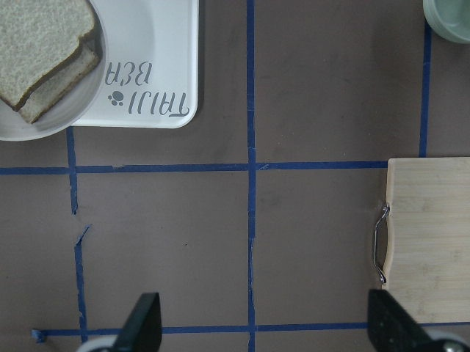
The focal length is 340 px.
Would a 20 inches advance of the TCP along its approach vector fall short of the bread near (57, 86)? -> no
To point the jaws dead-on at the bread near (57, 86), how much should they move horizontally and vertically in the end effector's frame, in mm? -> left: 196 / up: 133
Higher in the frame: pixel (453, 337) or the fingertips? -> the fingertips
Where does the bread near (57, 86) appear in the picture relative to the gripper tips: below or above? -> above
